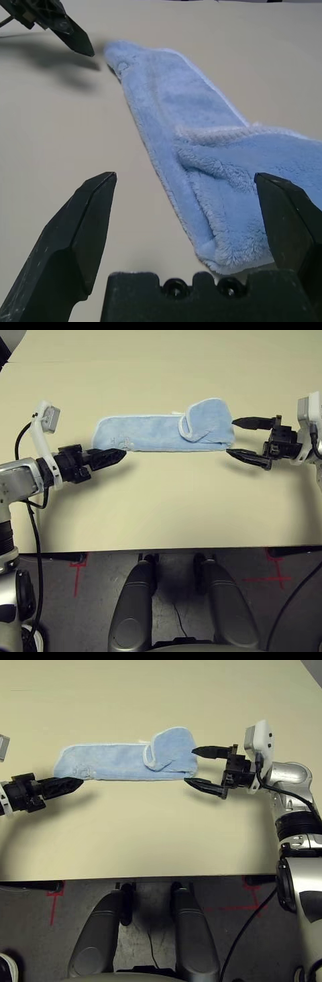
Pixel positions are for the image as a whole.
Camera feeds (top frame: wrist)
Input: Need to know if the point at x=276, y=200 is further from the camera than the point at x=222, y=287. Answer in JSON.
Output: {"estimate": true}
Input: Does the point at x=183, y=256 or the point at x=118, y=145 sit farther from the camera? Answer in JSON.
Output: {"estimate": "point at x=118, y=145"}
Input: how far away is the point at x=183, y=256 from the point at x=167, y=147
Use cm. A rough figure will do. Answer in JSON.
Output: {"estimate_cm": 10}
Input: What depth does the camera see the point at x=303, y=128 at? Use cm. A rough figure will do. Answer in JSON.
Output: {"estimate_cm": 32}
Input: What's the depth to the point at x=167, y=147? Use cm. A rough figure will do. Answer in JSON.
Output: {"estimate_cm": 24}
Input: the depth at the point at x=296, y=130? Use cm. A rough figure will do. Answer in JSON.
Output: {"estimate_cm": 31}
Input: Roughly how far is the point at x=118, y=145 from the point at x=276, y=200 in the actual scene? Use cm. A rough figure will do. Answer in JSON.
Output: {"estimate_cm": 17}
